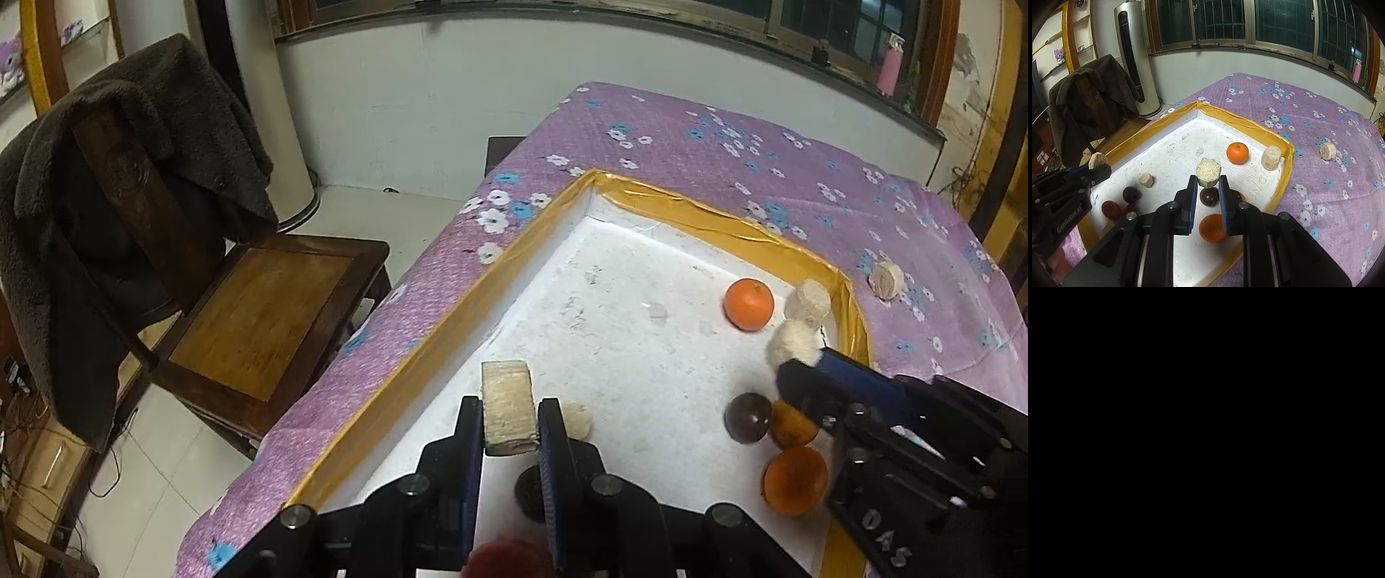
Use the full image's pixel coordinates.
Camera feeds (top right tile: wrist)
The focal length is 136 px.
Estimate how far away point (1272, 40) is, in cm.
84.9
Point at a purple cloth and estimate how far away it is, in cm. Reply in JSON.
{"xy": [1319, 106], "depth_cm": 34.8}
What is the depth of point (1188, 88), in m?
1.565
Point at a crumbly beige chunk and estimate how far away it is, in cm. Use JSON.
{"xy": [1208, 171], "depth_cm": 12.0}
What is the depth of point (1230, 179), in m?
0.190
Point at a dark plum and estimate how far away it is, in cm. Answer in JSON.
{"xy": [1208, 197], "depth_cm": 15.5}
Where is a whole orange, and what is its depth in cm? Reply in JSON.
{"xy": [1237, 153], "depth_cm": 19.5}
